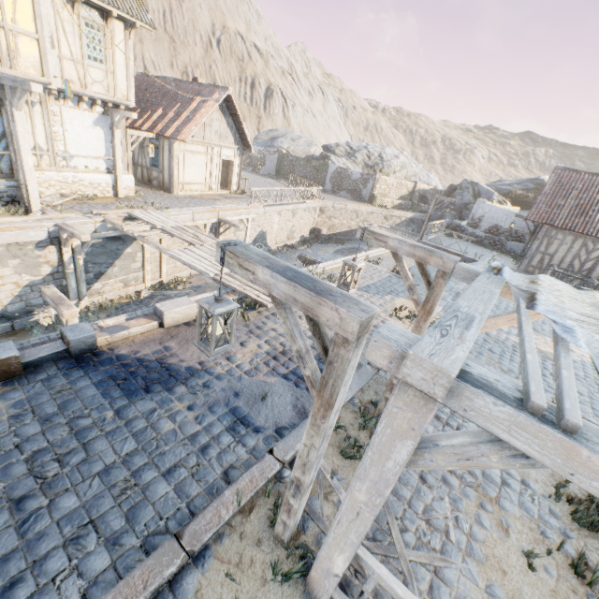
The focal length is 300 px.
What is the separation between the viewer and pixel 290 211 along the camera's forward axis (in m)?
23.0

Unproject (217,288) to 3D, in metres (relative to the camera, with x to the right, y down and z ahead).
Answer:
(-4.21, -0.55, 15.38)

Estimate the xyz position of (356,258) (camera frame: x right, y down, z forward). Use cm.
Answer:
(91, -65, 482)

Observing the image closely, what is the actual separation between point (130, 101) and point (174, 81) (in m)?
6.85

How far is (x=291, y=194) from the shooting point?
2764cm

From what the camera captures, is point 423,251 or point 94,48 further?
point 94,48

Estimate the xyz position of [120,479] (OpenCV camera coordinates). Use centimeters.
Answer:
(-213, 214, 356)

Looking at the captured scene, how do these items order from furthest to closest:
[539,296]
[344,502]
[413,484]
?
[413,484]
[539,296]
[344,502]

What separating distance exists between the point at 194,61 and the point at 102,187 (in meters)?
59.3

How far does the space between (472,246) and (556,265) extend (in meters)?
6.29

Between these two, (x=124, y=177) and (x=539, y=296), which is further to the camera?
(x=124, y=177)

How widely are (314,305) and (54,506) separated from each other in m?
3.64

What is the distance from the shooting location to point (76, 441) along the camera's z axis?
12.6 feet

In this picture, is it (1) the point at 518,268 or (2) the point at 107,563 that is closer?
(2) the point at 107,563

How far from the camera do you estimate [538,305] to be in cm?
256

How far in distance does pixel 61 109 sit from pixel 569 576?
60.5ft

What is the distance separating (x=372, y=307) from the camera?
2.10 metres

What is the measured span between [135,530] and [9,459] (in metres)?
1.79

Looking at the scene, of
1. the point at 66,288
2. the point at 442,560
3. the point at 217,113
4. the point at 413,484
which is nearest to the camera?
the point at 442,560

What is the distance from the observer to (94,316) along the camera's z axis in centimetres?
1124

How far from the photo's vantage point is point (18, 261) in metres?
9.34

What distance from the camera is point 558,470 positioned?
1410 mm

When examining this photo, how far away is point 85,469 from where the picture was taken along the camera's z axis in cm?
358
